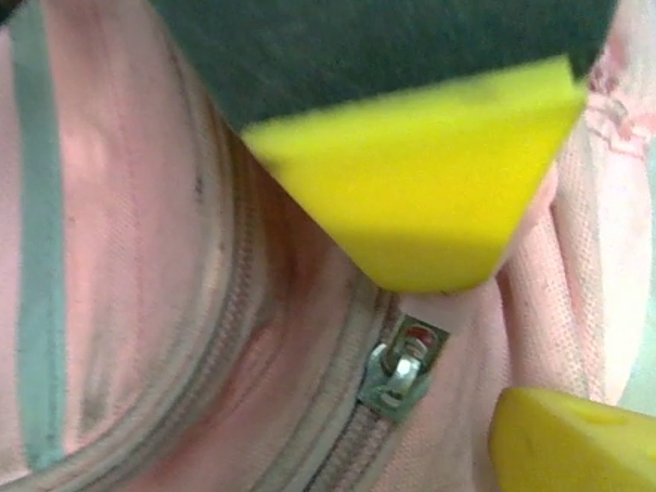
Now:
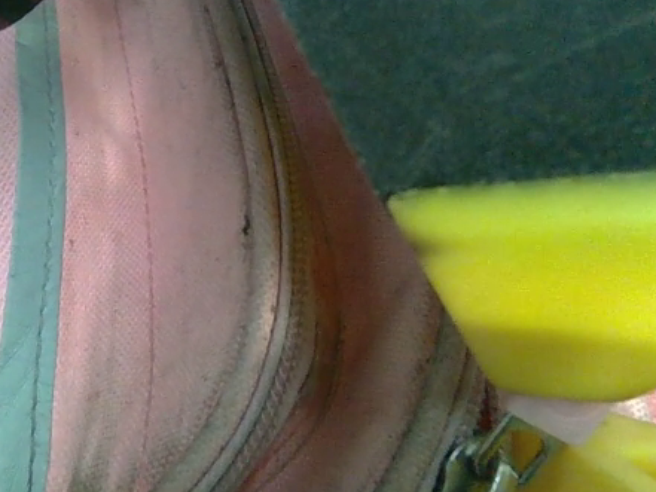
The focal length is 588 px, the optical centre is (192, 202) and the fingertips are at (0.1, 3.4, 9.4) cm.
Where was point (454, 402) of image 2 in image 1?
[376, 308]
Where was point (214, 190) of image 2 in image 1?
[177, 161]
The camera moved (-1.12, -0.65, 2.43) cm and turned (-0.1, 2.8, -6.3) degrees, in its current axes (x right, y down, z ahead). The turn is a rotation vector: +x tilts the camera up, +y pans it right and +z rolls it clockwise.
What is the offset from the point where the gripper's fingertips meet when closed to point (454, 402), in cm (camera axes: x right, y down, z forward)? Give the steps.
Same point in image 1: (376, 308)
Lens distortion: small
Without the rotation = (376, 308) rotated by (0.1, -2.8, 6.3) degrees = (332, 323)
Parallax in x = 332 - 454 = -122 px
Pixels from centre = 332 - 192 = 140 px
Depth = (focal length × move right - pixels from centre × move ahead) / parallax = (588 × (-1.12) - 140 × 2.43) / (-122) = (-658.56 - 340.2) / (-122) = -998.76 / (-122) = 8.2 cm
Right of the camera = (x - centre x) × depth / focal length = (454 - 192) × 8.2 / 588 = 3.7 cm
Down from the camera = (y - centre y) × depth / focal length = (402 - 202) × 8.2 / 588 = 2.8 cm
Offset = (right, down, depth) - fingertips = (3.7, 2.8, 8.2) - (0.1, 3.4, 9.4) = (3.6, -0.6, -1.2) cm
Would the fingertips close on that exact spot? maybe
